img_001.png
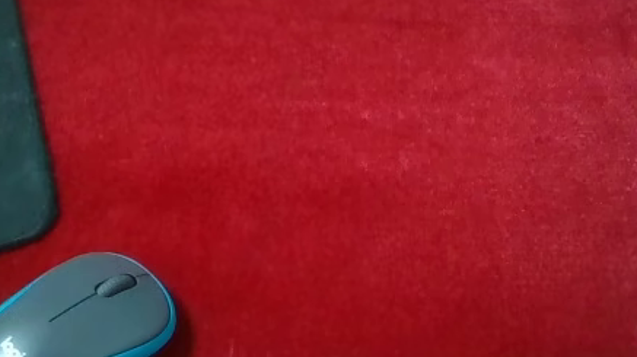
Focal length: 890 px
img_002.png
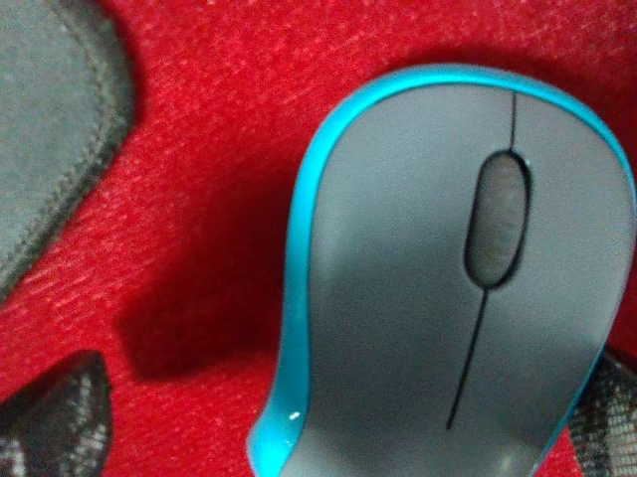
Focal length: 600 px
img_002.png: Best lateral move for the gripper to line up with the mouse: right.
